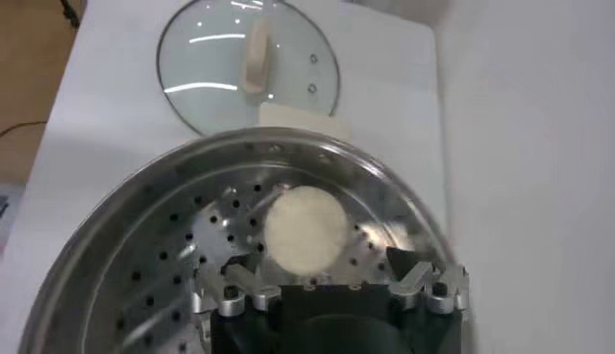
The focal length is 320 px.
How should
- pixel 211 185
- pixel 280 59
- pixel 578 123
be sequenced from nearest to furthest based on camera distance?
pixel 211 185, pixel 578 123, pixel 280 59

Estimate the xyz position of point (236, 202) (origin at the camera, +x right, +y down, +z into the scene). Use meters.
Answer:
(-0.068, 0.018, 0.294)

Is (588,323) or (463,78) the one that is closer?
(588,323)

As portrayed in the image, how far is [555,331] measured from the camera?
0.350m

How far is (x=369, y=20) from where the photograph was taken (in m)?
0.593

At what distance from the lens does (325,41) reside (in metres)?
0.552

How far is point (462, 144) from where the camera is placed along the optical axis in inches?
20.73

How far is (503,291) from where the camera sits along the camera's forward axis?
1.372 feet

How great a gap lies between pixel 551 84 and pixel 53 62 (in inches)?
59.07

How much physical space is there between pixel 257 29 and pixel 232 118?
0.428 ft

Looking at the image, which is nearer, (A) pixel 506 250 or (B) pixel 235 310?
(B) pixel 235 310

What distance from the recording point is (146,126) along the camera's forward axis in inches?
17.31

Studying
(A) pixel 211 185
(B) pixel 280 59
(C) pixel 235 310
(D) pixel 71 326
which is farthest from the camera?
(B) pixel 280 59

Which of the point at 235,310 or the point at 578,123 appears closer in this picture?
the point at 235,310

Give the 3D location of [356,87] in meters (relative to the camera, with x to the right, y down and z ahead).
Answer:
(0.079, -0.164, 0.542)

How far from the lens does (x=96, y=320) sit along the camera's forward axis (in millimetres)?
235

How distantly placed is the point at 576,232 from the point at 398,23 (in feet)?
1.517

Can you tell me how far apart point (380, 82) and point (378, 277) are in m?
0.374

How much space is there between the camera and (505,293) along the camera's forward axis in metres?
0.413

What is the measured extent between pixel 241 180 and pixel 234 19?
0.354 metres

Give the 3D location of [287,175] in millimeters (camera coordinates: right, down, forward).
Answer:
(-22, -7, 309)

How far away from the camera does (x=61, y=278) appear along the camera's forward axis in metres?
0.184

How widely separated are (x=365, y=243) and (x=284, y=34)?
39.9 cm
